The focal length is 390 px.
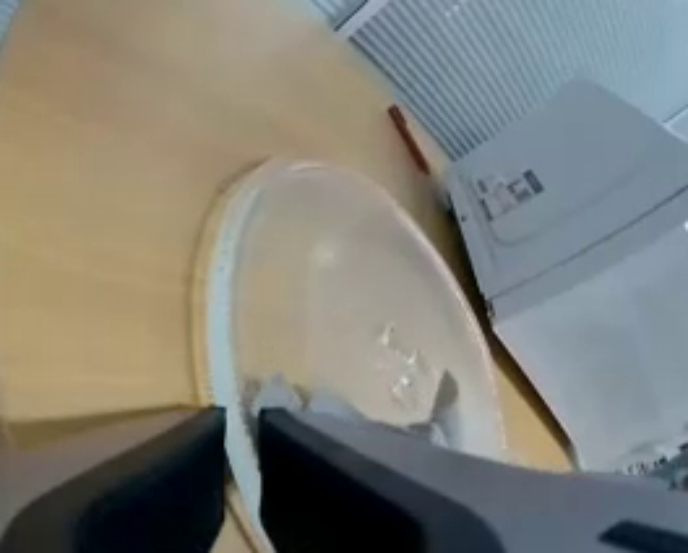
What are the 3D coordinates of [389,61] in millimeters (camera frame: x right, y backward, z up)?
(122, -832, 480)

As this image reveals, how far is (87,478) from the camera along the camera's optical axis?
0.209 feet

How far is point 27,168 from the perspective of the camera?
3.52 inches

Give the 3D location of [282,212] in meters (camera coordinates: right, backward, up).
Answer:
(-0.028, -0.179, 0.029)

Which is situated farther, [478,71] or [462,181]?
[478,71]

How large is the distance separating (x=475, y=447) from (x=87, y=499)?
231 millimetres

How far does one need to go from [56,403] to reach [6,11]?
882mm

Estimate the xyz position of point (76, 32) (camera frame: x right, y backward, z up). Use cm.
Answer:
(-11.3, -12.5, 10.8)

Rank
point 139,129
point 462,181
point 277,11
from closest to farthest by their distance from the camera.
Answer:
point 139,129 → point 277,11 → point 462,181

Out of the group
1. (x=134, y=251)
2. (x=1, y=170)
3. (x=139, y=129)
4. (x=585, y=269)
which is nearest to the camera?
(x=1, y=170)

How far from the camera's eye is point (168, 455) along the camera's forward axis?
3.13 inches

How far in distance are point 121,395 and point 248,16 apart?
358 millimetres

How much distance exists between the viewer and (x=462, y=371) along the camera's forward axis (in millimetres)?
266

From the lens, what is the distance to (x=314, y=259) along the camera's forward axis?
0.186 m

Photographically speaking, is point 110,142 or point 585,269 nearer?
point 110,142

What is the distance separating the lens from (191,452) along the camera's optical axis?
8.7cm

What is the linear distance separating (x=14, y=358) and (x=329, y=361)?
119 mm

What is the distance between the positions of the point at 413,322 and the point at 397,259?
1.66 inches

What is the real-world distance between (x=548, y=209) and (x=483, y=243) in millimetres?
74

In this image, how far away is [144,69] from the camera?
6.11 inches

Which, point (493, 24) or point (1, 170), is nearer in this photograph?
point (1, 170)

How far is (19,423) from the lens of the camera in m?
0.074

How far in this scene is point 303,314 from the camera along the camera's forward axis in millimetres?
164
